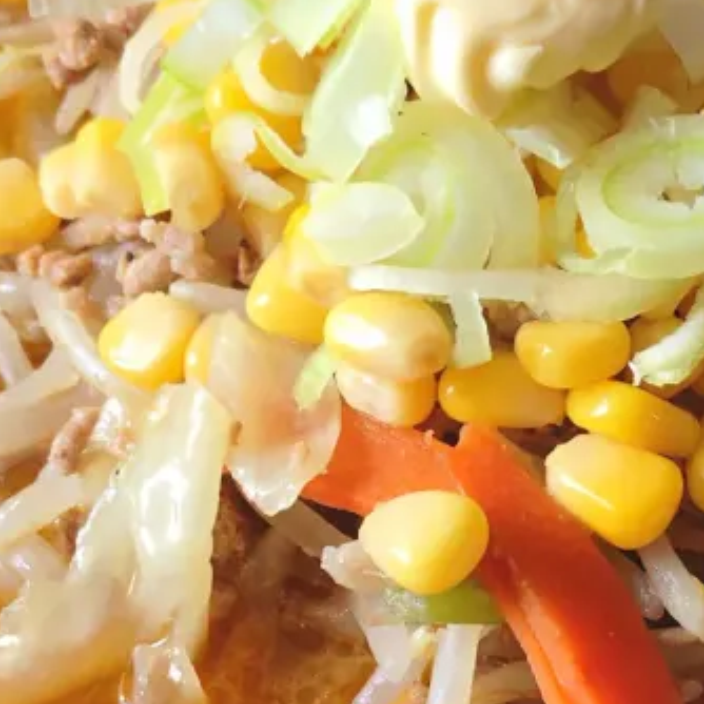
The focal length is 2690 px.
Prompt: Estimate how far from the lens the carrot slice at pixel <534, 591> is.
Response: 28.3 cm or so.

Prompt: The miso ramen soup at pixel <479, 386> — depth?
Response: Roughly 28.3 cm.

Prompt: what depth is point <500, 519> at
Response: It's 28.3 cm away.

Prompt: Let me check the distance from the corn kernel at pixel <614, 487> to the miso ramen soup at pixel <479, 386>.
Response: Best guess: 1.8 cm.

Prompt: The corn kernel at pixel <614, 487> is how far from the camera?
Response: 27.8 cm, roughly.

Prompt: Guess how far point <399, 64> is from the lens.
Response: Looks like 28.6 cm.

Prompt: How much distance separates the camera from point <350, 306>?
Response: Close to 28.2 cm.

